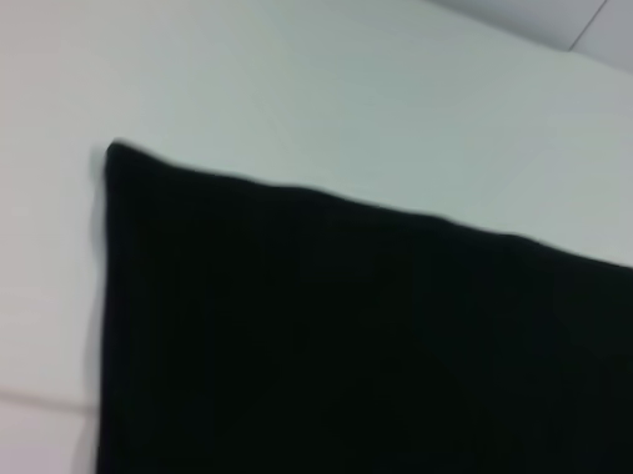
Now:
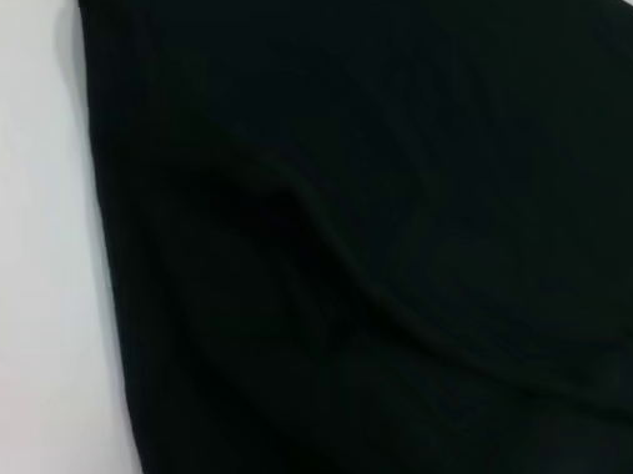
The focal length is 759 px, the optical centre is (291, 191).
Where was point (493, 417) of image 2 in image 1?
out of view
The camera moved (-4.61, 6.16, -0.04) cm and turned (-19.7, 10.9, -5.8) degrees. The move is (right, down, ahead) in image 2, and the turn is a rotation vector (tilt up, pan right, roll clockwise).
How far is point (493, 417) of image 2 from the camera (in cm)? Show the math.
Match in image 1: out of view, so can't triangulate
Estimated depth ≈ 29.2 cm
